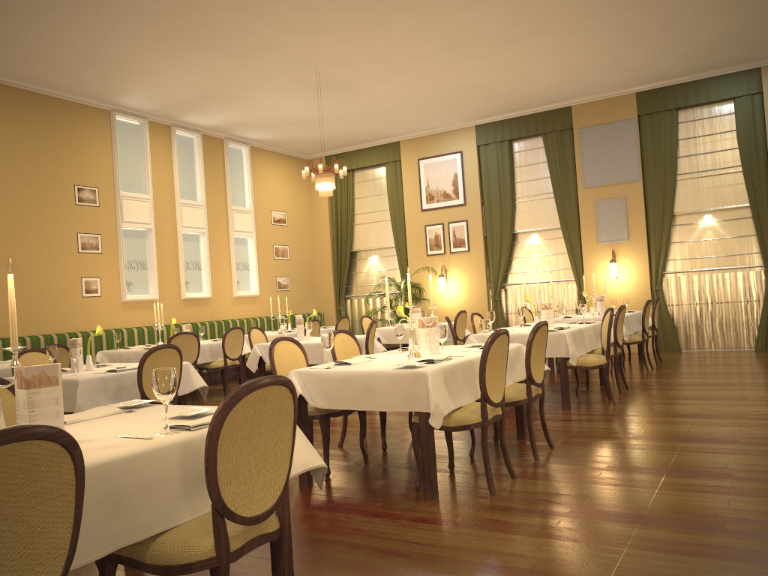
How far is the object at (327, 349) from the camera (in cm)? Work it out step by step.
Edge pixels: (327, 331), (327, 368)
True size ≈ 24.1 cm
Apparent size = 368 - 331 = 37 px
Focal length ≈ 670 px
Distance from the camera = focal length · true size / apparent size = 670 · 24.1 / 37 = 436.4 cm
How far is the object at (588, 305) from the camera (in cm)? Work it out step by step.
Edge pixels: (586, 292), (590, 314)
True size ≈ 34.0 cm
Apparent size = √((590 - 586)² + (314 - 292)²) = 22 px
Distance from the camera = focal length · true size / apparent size = 670 · 34.0 / 22 = 1035.5 cm
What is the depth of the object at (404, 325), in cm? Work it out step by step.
Edge pixels: (407, 306), (408, 357)
True size ≈ 37.4 cm
Apparent size = √((408 - 407)² + (357 - 306)²) = 51 px
Distance from the camera = focal length · true size / apparent size = 670 · 37.4 / 51 = 491.3 cm
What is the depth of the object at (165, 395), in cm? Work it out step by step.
Edge pixels: (164, 367), (164, 435)
True size ≈ 23.8 cm
Apparent size = 435 - 367 = 68 px
Distance from the camera = focal length · true size / apparent size = 670 · 23.8 / 68 = 234.5 cm
